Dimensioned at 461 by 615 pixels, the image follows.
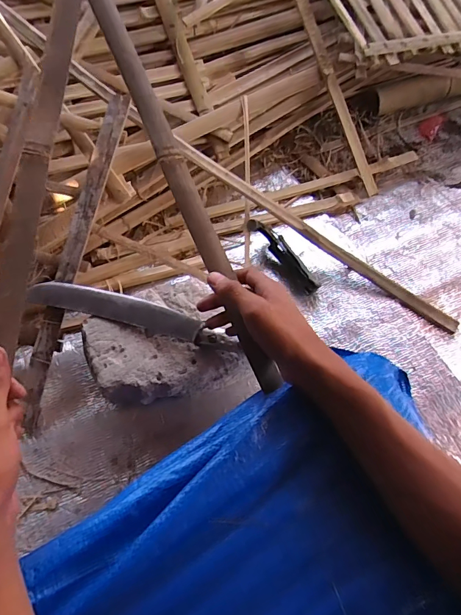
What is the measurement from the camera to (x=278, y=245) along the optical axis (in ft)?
2.182

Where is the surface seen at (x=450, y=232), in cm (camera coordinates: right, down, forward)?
(39.0, -13.4, 70.5)

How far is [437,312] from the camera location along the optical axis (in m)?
0.633

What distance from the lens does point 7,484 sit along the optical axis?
0.291m

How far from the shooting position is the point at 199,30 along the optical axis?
80.7cm

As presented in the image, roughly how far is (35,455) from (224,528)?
0.341 meters

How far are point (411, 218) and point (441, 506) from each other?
544mm

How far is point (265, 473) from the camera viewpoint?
14.06 inches

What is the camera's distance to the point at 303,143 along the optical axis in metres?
0.837

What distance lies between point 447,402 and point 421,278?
0.690 ft

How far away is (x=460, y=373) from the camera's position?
1.903 feet

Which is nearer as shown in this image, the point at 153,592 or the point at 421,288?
the point at 153,592

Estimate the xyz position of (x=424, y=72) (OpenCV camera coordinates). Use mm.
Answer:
(392, -475, 804)

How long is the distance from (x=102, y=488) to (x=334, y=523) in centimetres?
32.3

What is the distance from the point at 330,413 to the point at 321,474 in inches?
2.14

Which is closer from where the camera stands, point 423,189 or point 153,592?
point 153,592

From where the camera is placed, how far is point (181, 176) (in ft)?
1.372

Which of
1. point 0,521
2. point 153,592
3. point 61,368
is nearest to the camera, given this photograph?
point 0,521

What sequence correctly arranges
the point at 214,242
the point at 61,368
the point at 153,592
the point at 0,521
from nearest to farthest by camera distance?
the point at 0,521 → the point at 153,592 → the point at 214,242 → the point at 61,368

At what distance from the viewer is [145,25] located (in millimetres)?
762

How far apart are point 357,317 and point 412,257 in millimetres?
161

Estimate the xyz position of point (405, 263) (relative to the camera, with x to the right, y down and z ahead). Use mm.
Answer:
(298, -74, 677)

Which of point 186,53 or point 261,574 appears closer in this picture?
point 261,574
